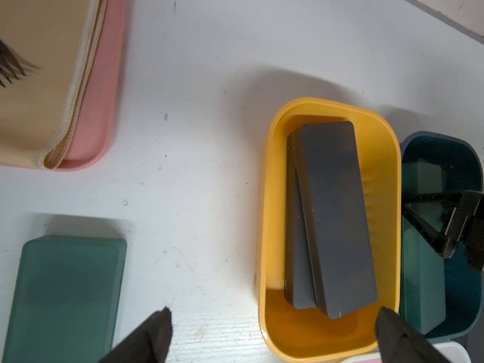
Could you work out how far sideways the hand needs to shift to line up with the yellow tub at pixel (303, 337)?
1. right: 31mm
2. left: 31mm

1

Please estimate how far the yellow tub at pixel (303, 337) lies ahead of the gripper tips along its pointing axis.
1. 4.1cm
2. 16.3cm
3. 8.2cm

3

